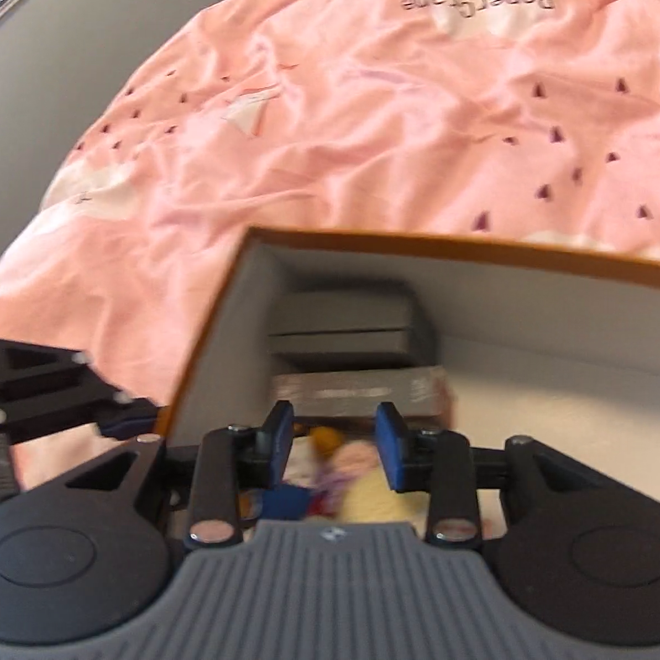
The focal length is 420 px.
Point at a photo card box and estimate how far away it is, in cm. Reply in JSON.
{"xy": [359, 398], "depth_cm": 20.4}
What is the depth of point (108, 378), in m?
0.248
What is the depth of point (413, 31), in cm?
35.4
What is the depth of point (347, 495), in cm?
17.5
